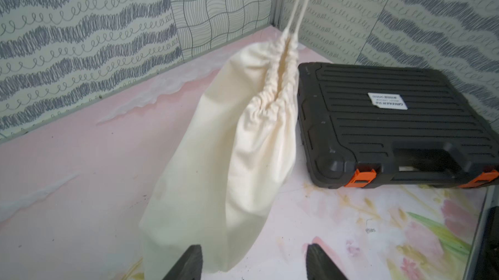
The camera sees the case seen at (394, 126) at a depth of 34 cm.
With respect to the fingers, the case seen at (394, 126) is located on the right.
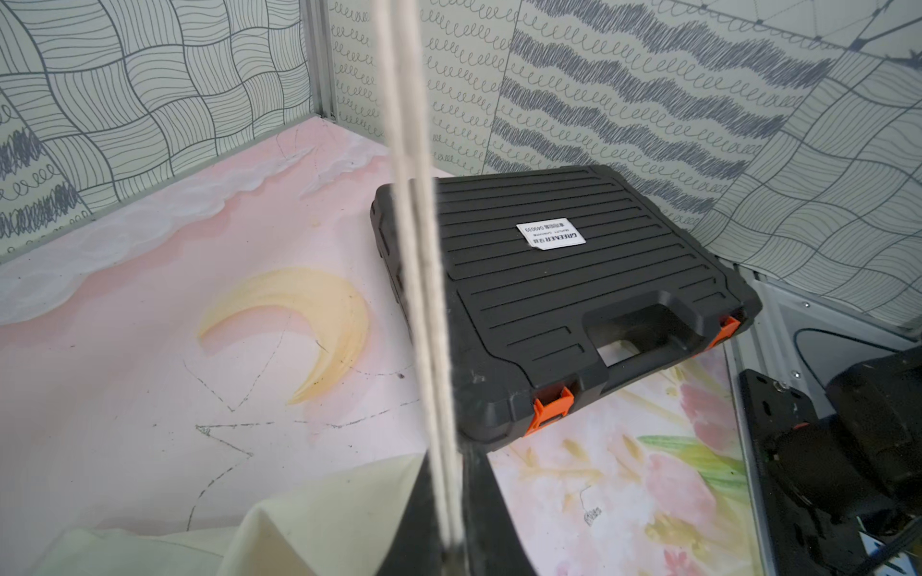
The camera sees the black ribbed hard plastic case seen at (575, 280) at a depth of 31 cm.
With respect to the fingers, the black ribbed hard plastic case seen at (575, 280) is located on the right.
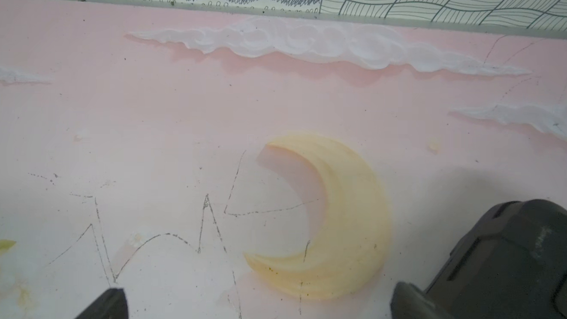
The camera sees the black ribbed case seen at (562, 311) at a depth of 16 cm.
With respect to the fingers, the black ribbed case seen at (562, 311) is located on the right.
